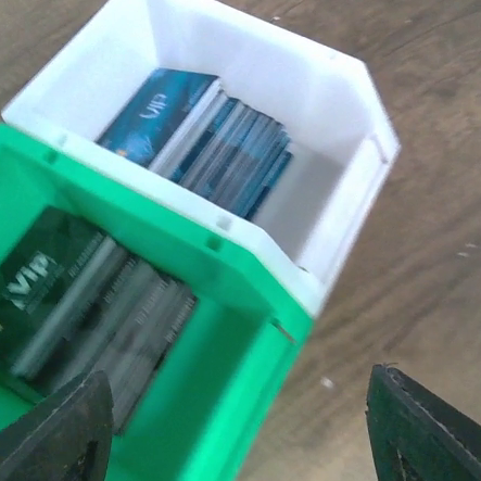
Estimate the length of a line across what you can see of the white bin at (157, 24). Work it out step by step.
True size ≈ 18.8 cm
Opposite edges: (82, 28), (369, 209)
Size in the image = √((369 - 82)² + (209 - 28)²) = 339 px
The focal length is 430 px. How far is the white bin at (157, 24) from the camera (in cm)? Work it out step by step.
Distance from the camera = focal length × true size / size in the image = 430 × 18.8 / 339 = 23.8 cm
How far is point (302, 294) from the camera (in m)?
0.209
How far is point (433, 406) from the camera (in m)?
0.073
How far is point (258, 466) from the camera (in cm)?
22.4
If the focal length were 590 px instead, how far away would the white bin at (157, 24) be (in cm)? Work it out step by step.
Distance from the camera = focal length × true size / size in the image = 590 × 18.8 / 339 = 32.7 cm
